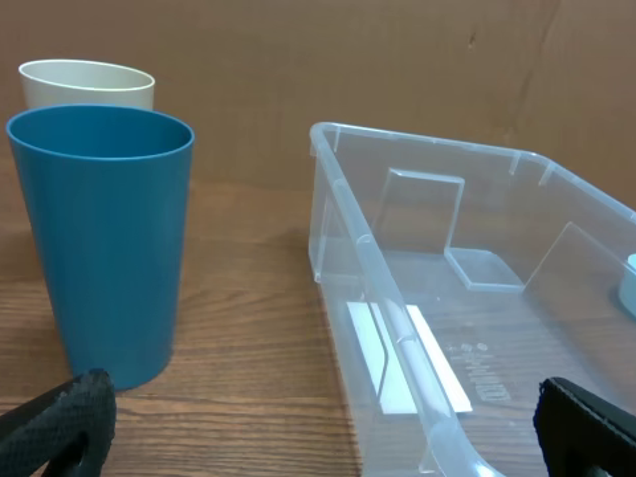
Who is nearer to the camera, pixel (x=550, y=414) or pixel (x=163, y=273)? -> Pixel (x=550, y=414)
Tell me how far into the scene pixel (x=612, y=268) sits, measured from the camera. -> About 36.0 centimetres
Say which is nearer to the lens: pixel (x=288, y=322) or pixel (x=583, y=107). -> Pixel (x=288, y=322)
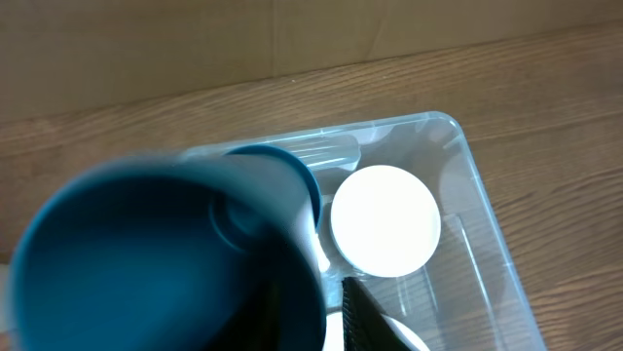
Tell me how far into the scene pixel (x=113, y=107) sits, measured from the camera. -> About 42.5 centimetres
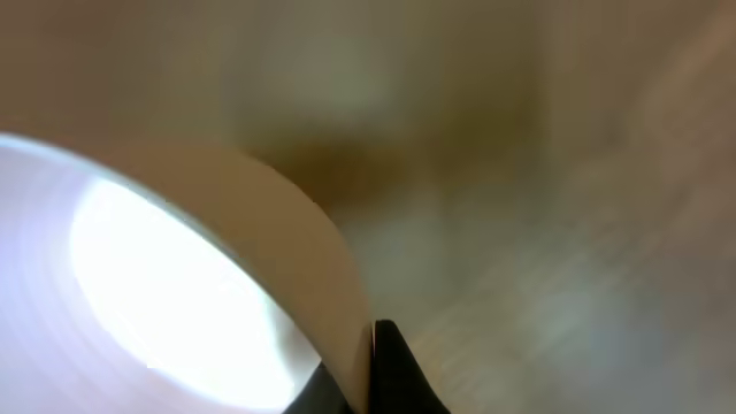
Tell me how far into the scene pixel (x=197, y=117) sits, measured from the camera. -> About 21.6 centimetres
